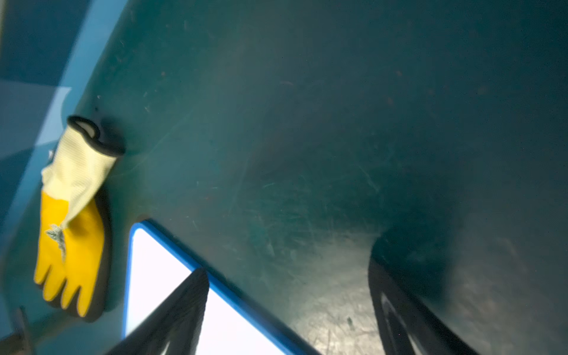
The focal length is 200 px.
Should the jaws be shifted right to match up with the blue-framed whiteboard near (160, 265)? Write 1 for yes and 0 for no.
0
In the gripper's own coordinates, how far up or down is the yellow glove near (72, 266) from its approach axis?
9.4 centimeters down.
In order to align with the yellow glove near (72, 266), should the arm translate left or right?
Left.
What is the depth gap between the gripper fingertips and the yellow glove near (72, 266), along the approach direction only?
8.1 centimeters.
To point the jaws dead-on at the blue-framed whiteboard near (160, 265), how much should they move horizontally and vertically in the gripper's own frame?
11.2 centimeters to the left and 6.5 centimeters down.
